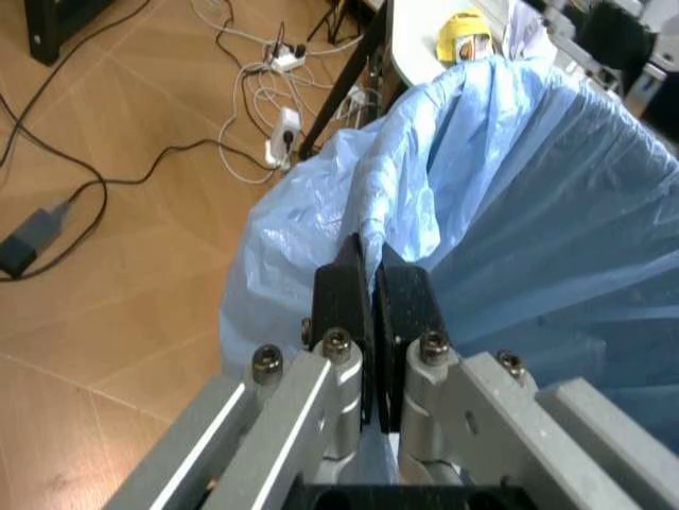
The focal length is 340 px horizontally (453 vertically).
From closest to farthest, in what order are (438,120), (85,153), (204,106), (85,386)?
(438,120)
(85,386)
(85,153)
(204,106)

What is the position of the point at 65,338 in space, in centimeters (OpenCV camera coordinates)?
(-59.0, 13.5, 73.4)

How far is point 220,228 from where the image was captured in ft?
3.451

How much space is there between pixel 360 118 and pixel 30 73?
1200 mm

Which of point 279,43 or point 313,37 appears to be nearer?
point 279,43

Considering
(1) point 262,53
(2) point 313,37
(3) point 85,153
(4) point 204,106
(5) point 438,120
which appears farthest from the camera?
(2) point 313,37

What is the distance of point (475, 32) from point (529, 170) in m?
0.195

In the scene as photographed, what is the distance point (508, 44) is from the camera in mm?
499

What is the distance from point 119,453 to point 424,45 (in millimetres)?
790

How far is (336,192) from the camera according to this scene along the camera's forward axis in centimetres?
15.9

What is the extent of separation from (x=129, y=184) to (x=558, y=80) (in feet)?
3.506

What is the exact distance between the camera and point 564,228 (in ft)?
0.649

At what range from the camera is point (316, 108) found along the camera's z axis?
1611 mm

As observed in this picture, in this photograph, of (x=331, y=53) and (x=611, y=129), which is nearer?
(x=611, y=129)

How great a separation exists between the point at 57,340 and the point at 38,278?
0.122 meters

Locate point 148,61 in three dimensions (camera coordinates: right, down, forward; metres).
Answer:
(-0.675, -0.515, 1.209)

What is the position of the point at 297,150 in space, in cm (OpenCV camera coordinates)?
(-15.3, -29.9, 130.8)

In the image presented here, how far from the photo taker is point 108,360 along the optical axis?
75.6 centimetres

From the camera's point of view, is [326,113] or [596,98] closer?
[596,98]

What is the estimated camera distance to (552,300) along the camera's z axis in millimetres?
213

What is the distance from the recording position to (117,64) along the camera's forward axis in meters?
1.135

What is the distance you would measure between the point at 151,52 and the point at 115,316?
80.3 centimetres

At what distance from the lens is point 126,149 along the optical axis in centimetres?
101.0
